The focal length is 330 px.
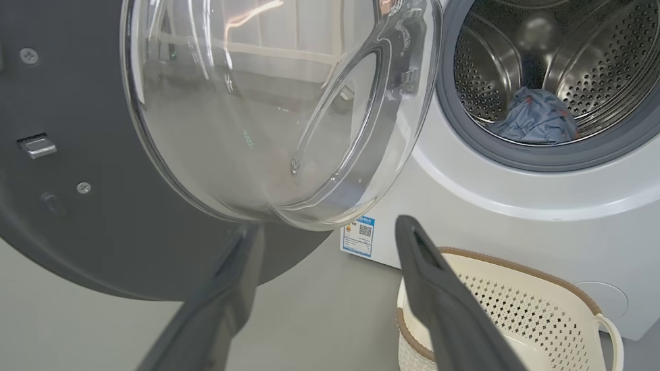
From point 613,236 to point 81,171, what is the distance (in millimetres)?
642

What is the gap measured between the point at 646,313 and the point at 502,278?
0.232m

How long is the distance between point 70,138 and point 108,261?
0.089 m

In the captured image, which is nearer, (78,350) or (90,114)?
(90,114)

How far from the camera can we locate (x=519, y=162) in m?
0.502

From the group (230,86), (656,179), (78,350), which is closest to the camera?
(230,86)

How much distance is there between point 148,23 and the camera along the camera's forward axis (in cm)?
18.7

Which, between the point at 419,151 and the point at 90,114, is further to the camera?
the point at 419,151

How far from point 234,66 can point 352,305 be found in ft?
1.732

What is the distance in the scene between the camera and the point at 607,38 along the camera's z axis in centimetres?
61.6

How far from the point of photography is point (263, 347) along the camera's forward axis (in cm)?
57.2

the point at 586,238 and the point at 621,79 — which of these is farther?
the point at 621,79

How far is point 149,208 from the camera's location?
0.233 metres

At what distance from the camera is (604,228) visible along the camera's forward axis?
0.478 meters

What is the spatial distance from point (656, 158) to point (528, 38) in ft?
1.250

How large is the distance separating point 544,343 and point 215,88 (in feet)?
2.113

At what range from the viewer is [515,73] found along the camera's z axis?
725 mm

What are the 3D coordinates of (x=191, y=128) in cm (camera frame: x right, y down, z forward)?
(-9.7, -4.0, 23.1)

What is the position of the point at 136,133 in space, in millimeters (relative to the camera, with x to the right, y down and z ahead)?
(-122, -33, 207)

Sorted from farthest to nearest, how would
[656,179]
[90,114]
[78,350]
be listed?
[78,350] → [656,179] → [90,114]

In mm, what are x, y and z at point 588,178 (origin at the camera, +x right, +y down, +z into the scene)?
(379, -10, 471)

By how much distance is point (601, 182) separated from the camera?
0.465m

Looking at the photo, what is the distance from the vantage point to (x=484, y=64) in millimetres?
741
